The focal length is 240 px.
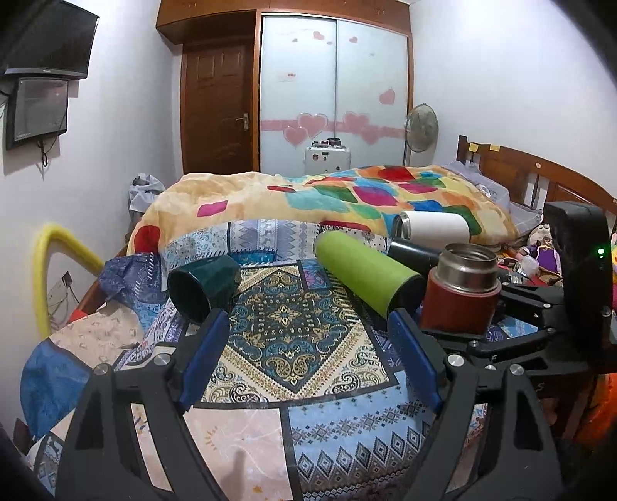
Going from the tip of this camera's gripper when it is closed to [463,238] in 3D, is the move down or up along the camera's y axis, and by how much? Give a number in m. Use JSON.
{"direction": "up", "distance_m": 0.052}

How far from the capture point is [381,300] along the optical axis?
0.784 feet

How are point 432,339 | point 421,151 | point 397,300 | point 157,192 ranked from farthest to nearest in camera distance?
1. point 421,151
2. point 157,192
3. point 397,300
4. point 432,339

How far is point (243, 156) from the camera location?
2477 mm

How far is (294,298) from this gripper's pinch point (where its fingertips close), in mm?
178

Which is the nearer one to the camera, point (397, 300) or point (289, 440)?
point (289, 440)

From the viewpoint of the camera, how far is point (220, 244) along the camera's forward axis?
0.524m

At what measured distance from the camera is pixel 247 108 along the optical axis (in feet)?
7.331

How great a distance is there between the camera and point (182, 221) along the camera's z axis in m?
0.598

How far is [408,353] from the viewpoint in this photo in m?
0.088

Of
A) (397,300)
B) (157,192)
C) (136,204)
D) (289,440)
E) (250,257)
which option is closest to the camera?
(289,440)

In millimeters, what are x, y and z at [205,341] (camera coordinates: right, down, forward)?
(-43, 39, 86)

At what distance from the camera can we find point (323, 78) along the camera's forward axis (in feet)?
5.704

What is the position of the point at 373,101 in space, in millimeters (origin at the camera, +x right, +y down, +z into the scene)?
(608, -1398, 1881)

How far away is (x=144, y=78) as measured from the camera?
4.154 ft

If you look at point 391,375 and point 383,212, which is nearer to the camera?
point 391,375

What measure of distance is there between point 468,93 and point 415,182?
3.592ft

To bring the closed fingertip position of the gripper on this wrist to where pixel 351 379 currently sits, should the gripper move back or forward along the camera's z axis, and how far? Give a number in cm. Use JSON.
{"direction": "forward", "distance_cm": 6.1}

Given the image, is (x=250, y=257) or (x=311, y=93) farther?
(x=311, y=93)

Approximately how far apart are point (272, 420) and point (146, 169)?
219.7 cm

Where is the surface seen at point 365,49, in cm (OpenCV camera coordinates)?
(52.8, -188.4, 161.5)

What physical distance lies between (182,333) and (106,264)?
48.2 cm

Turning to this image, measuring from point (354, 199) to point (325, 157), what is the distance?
3.580 ft

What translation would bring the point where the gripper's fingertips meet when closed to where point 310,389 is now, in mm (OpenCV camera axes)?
(1, 90, 52)

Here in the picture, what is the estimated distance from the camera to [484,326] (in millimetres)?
127

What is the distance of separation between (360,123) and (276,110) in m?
0.788

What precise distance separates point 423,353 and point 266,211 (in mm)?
549
